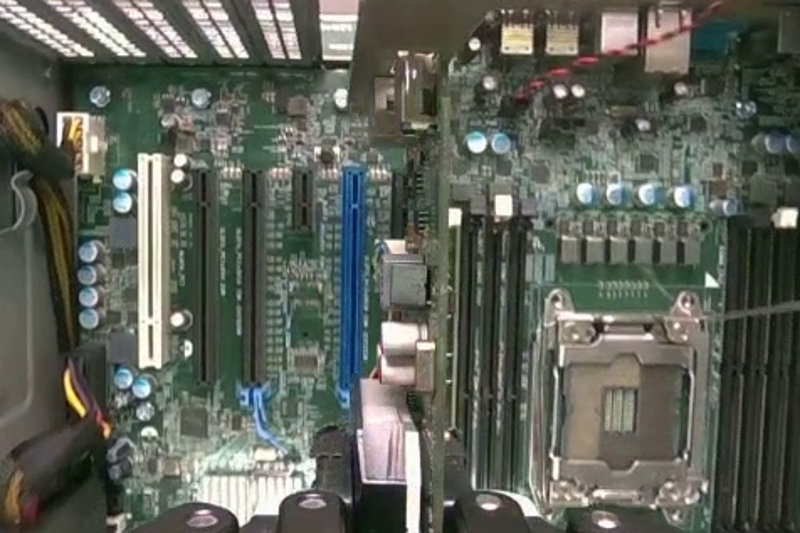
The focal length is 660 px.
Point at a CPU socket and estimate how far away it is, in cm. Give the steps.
Location: (621, 421)
Edges: (538, 403), (706, 407)
Size in the image = √((706 − 538)² + (407 − 403)²) = 168 px
Physical size ≈ 7.4 cm
Distance = focal length × physical size / size in the image = 660 × 7.4 / 168 = 29.1 cm
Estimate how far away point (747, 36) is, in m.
0.271
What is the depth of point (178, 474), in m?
0.280
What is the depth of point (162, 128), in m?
0.272
